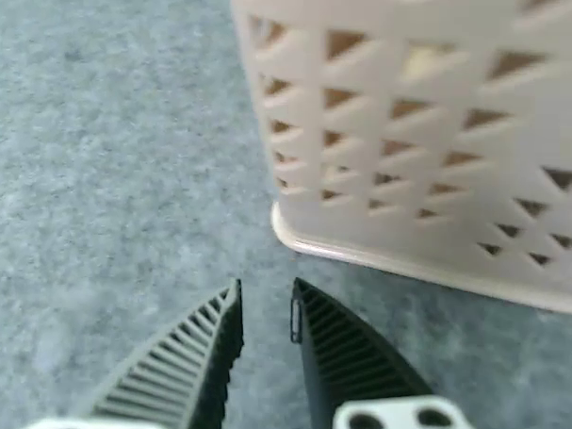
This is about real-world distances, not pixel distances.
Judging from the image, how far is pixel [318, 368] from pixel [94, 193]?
roughly 146 mm
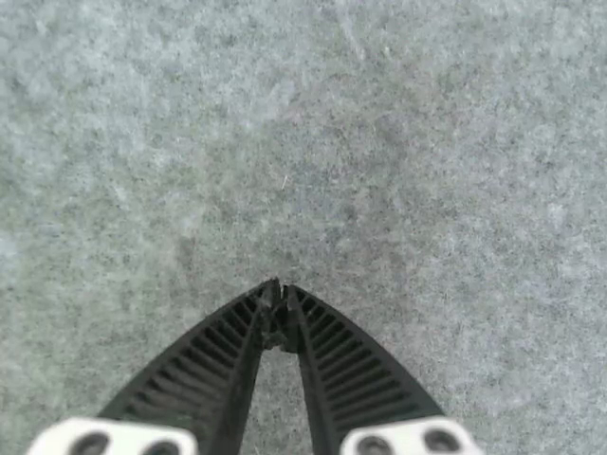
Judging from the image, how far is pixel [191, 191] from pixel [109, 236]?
roughly 30 mm
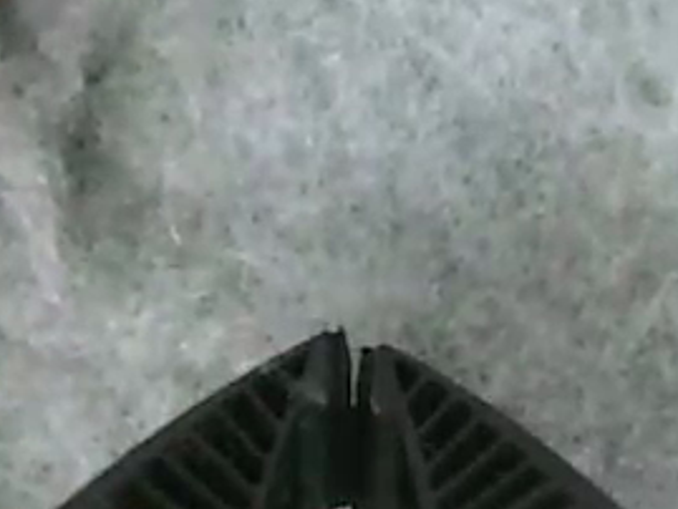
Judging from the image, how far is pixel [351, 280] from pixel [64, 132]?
roughly 36 mm
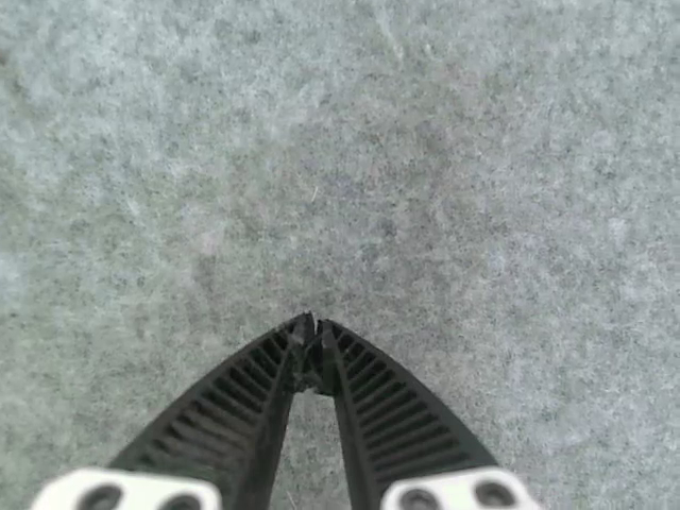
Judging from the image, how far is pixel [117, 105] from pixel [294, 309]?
roughly 82 mm
